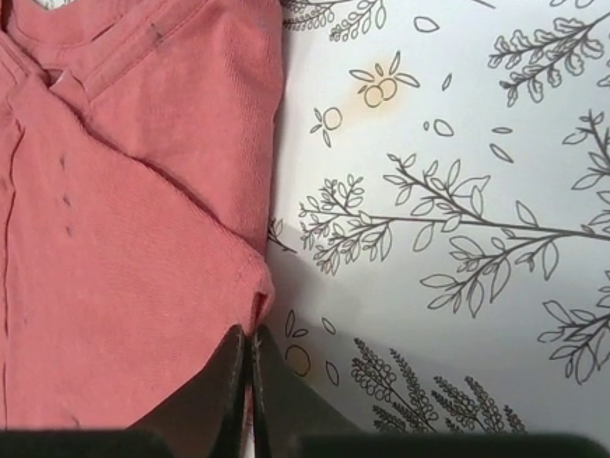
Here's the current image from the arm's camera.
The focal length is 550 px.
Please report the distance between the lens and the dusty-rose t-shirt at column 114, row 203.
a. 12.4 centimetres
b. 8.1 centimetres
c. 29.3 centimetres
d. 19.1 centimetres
d.
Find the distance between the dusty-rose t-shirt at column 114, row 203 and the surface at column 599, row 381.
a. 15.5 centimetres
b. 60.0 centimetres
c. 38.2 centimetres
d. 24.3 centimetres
a.
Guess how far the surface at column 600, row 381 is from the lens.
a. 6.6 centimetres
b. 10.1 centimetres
b.
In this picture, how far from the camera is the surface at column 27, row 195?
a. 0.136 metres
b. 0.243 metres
b.
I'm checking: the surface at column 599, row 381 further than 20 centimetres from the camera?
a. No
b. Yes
a.
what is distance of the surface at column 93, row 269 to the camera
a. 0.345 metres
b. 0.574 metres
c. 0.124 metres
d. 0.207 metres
d.
